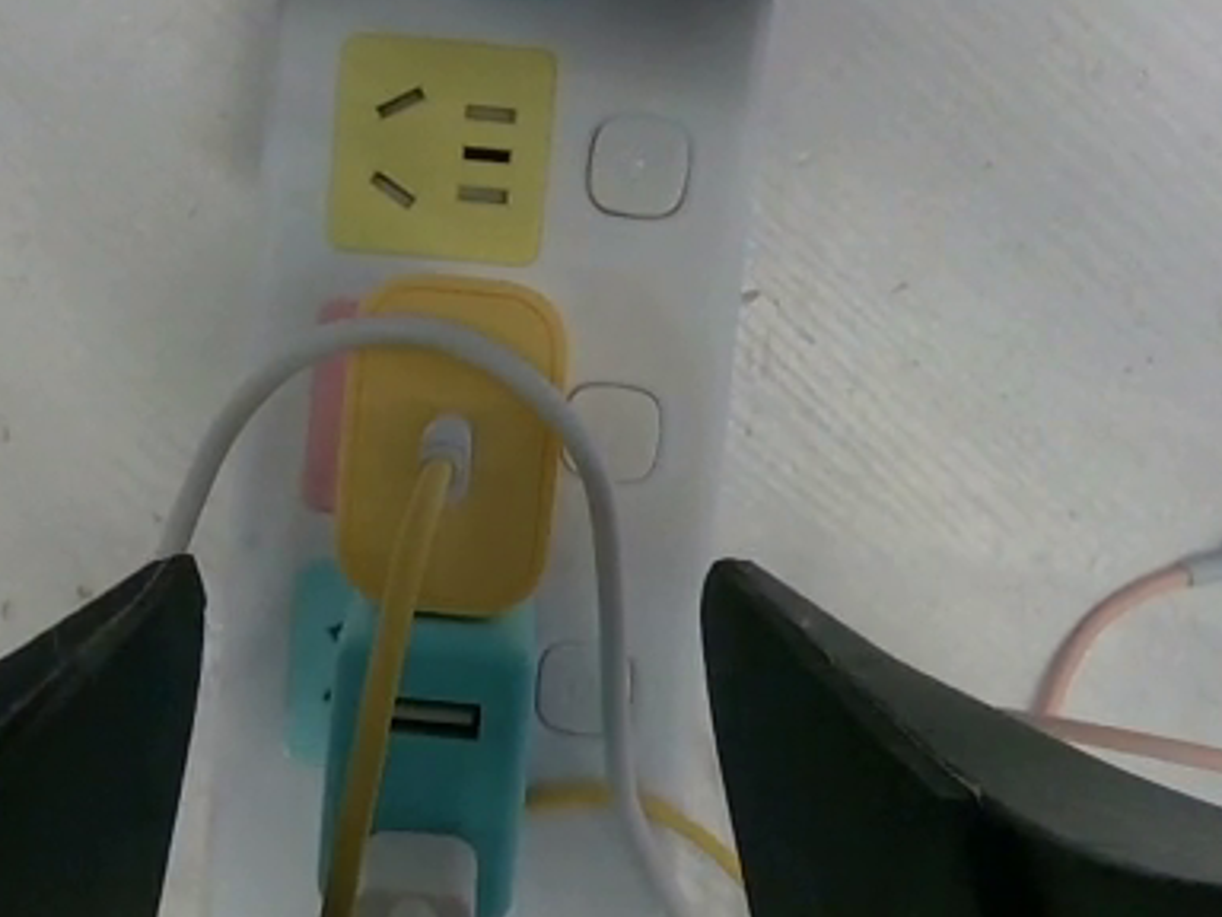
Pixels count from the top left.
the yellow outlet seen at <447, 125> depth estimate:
0.195 meters
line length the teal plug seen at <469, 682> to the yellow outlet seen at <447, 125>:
0.087 meters
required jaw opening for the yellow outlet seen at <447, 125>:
0.033 meters
